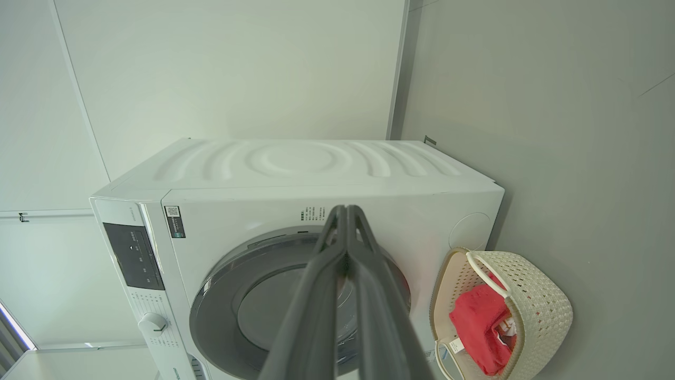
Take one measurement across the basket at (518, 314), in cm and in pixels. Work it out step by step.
True size ~ 23.3 cm
Edge pixels: (431, 314), (572, 314)
Size in pixels = 572 - 431 = 141 px
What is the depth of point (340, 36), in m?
0.818
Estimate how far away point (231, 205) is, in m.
0.393
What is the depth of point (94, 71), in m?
0.745
